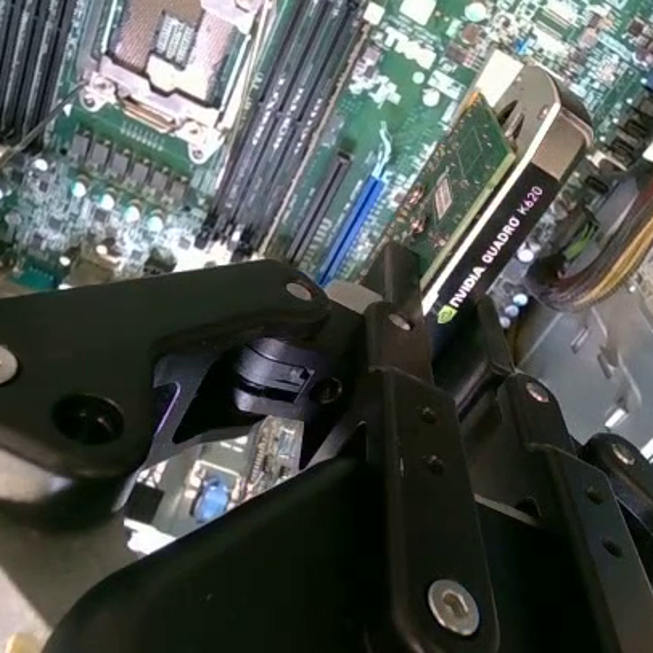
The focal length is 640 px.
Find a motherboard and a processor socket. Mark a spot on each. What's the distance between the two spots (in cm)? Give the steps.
Motherboard: pixel (169, 105), depth ~ 31.3 cm
Processor socket: pixel (184, 21), depth ~ 29.5 cm
Offset across the image ~ 3.6 cm
Depth offset = 31.3 - 29.5 = 1.8 cm
Straight-line distance = sqrt(offset across the image**2 + depth offset**2) = sqrt(3.6**2 + 1.8**2) = 4.0 cm
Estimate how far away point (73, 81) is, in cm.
30.8
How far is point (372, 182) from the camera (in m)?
0.34
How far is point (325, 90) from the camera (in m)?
0.31
